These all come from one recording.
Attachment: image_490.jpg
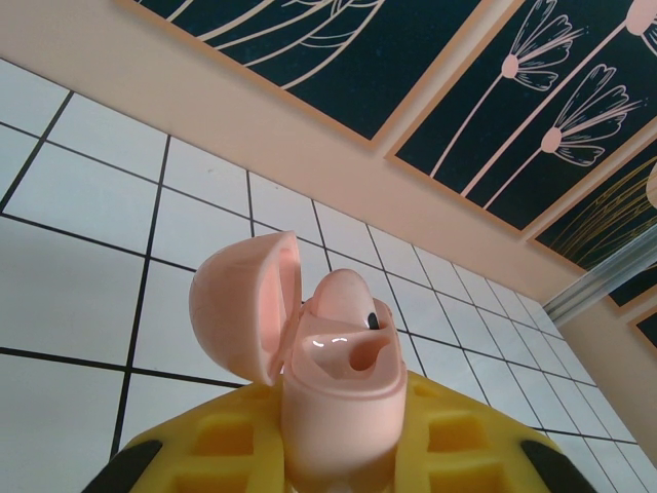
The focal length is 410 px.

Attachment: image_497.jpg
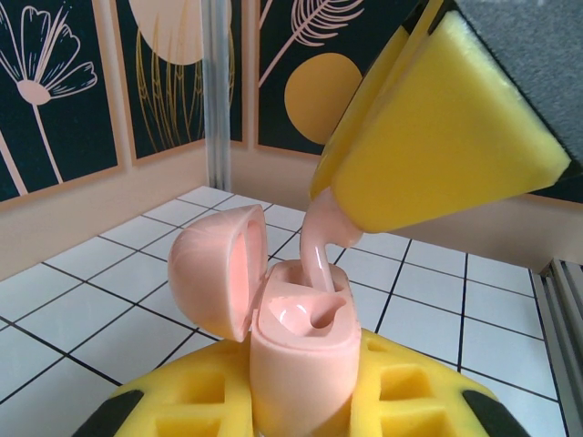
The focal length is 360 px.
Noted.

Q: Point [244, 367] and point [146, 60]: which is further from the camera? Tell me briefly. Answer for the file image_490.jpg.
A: point [146, 60]
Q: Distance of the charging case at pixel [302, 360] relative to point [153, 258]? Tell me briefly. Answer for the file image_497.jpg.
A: Close to 56.9 cm.
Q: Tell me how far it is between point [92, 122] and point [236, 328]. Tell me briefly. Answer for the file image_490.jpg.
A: approx 41.0 cm
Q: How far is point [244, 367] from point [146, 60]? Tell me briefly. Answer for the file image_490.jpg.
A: Somewhere around 42.9 cm.
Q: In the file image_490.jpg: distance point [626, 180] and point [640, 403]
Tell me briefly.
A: Just about 40.4 cm.
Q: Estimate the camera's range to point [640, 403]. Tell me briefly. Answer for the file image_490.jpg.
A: Around 72.5 cm.
